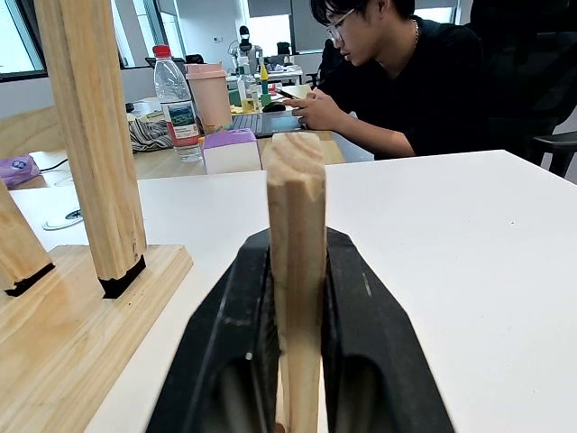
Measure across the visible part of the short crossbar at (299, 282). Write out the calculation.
Actual size ≈ 1.2 cm
Edge pixels: (274, 283), (323, 282)
Apparent size = sqrt((323 - 274)^2 + (283 - 282)^2) = 49 px
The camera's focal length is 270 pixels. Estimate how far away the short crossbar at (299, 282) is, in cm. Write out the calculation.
Depth = focal length * actual size / apparent size = 270 * 1.2 / 49 = 6.6 cm
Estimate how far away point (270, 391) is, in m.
0.062
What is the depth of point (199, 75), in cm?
68.2
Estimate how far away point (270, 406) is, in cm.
6.2
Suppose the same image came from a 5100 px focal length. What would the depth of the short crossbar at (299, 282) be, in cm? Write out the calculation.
Depth = focal length * actual size / apparent size = 5100 * 1.2 / 49 = 124.9 cm
